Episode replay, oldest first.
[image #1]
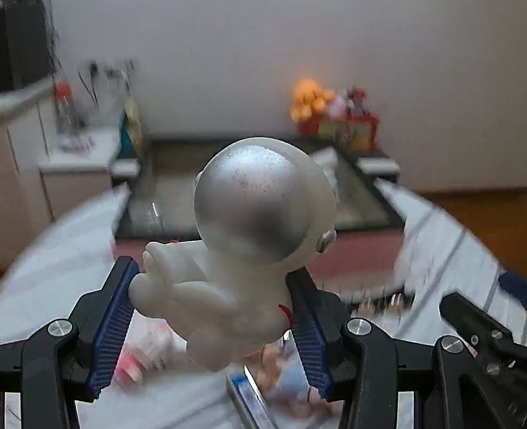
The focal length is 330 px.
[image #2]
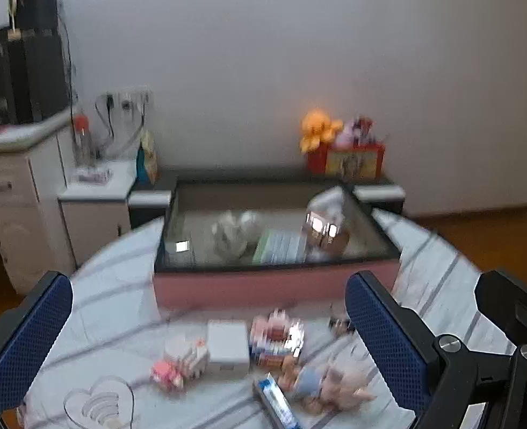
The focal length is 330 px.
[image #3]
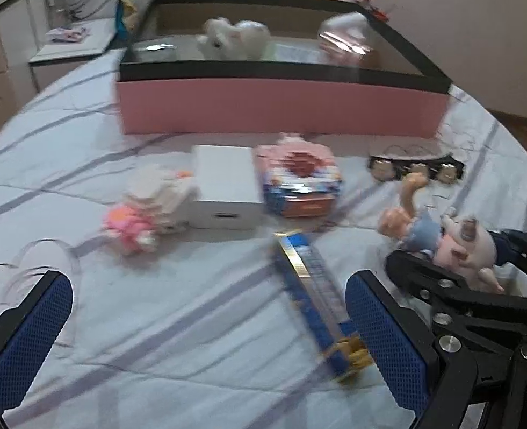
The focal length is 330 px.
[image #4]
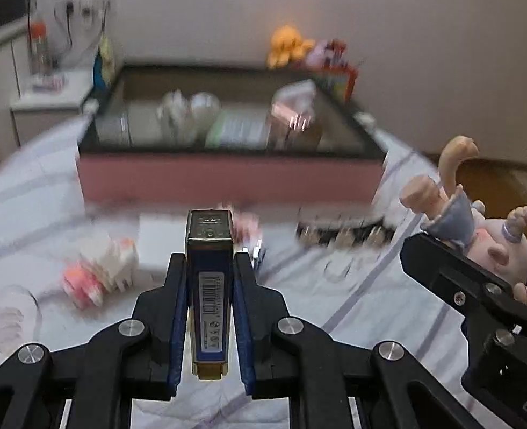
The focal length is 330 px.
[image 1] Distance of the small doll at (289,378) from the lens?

roughly 195 millimetres

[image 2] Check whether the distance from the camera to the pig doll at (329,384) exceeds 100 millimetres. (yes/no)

yes

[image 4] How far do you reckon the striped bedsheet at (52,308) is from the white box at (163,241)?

roughly 88 millimetres

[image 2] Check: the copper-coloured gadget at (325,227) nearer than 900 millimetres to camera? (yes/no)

yes

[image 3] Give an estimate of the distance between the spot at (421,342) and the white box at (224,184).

roughly 131 millimetres

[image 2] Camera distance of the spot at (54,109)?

roughly 1118 millimetres

